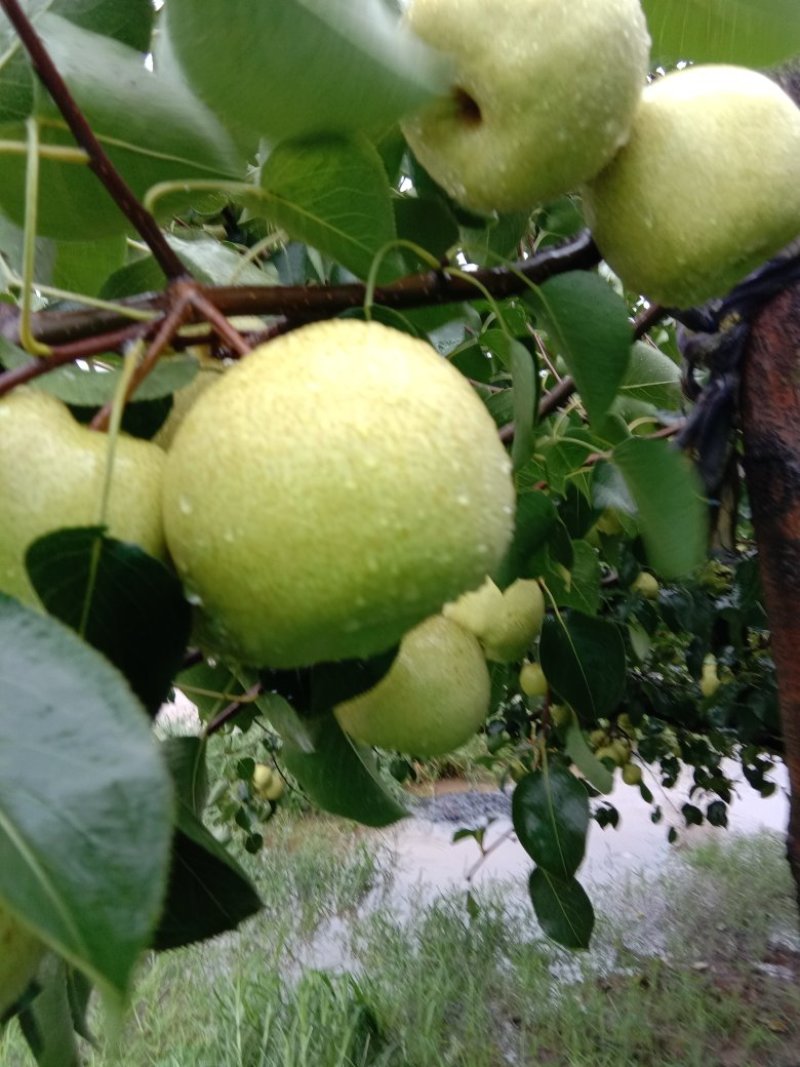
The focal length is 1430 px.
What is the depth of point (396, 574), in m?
0.396
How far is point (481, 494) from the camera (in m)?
0.406
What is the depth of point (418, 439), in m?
0.399
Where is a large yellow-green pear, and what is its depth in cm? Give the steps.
Pixel: (334, 495)
Edge pixels: (203, 610), (465, 380)
Apparent size = √((465 − 203)² + (610 − 380)²) = 349 px
True size ≈ 9.8 cm
Distance = focal length × true size / apparent size = 1430 × 9.8 / 349 = 40.2 cm
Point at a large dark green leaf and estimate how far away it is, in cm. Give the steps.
Pixel: (115, 605)
Edge pixels: (47, 535), (177, 669)
Apparent size = √((177 − 47)² + (669 − 535)²) = 187 px
True size ≈ 5.4 cm
Distance = focal length × true size / apparent size = 1430 × 5.4 / 187 = 41.3 cm
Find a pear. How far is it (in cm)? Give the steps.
Pixel: (425, 694)
Edge pixels: (364, 744), (480, 647)
Apparent size = √((480 − 364)² + (744 − 647)²) = 151 px
True size ≈ 6.4 cm
Distance = focal length × true size / apparent size = 1430 × 6.4 / 151 = 60.6 cm
